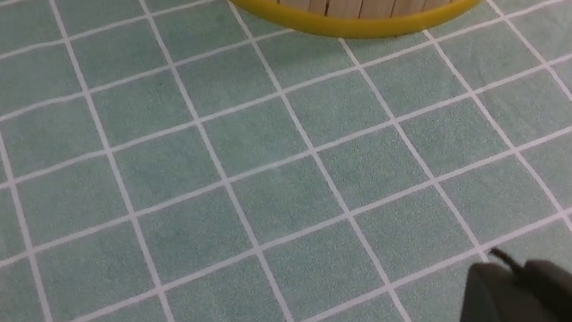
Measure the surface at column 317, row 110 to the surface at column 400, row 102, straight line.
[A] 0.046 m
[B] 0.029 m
[A]
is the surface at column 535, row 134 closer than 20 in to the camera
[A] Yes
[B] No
[A]
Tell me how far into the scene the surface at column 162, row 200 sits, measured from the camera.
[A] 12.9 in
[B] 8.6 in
[A]
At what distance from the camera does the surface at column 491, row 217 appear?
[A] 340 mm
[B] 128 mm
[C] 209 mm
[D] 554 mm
[A]
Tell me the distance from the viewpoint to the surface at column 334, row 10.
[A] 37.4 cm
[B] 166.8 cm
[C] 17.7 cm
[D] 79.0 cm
[A]
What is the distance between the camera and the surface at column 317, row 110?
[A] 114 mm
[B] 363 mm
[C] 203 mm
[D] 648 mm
[B]
